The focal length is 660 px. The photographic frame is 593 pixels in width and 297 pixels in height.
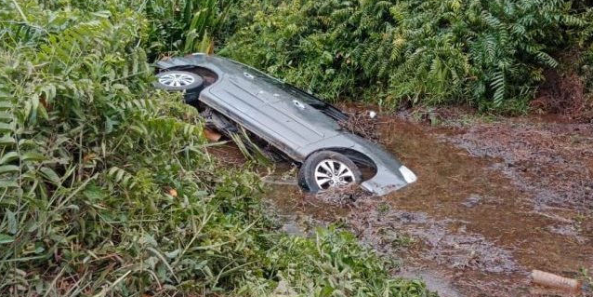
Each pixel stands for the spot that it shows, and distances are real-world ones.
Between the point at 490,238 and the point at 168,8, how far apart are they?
6.49 meters

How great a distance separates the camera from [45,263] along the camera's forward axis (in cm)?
269

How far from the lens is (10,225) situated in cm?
254

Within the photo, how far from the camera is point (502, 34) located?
8676 millimetres

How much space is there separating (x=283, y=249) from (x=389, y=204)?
8.01 feet

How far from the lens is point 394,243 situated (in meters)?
5.21

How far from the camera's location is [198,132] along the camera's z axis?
12.0ft

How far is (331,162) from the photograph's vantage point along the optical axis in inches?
248

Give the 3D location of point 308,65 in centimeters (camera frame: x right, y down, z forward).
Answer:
(17, -124, 986)

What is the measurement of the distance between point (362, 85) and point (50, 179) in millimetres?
7473

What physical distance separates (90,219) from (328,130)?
416 centimetres

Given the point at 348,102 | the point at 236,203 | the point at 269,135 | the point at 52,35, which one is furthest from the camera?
the point at 348,102

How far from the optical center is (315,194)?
19.9ft

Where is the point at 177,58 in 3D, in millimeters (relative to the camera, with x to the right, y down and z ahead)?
(-1419, -1080, 7887)

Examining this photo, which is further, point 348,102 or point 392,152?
point 348,102

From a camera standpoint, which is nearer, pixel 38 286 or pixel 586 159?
pixel 38 286

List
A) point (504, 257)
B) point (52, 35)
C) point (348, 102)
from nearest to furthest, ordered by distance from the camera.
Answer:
point (52, 35), point (504, 257), point (348, 102)

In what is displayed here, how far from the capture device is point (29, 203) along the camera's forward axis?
2.62 m

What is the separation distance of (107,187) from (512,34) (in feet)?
23.2

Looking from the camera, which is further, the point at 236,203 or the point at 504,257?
the point at 504,257

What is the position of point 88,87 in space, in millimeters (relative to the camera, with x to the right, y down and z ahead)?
(-929, -270, 2948)

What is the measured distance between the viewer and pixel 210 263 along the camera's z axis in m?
3.13

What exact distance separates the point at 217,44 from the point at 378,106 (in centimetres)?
331
